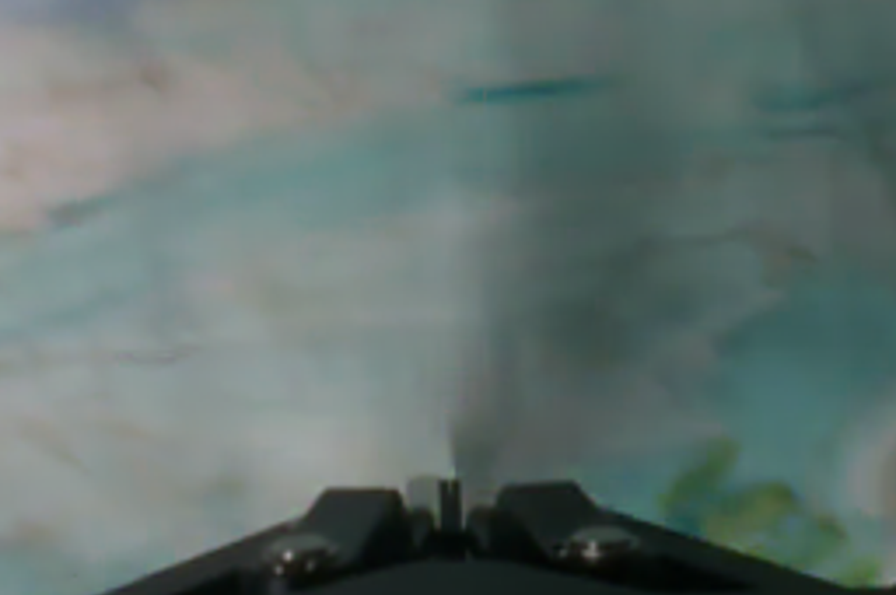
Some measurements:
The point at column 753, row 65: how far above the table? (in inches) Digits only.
0
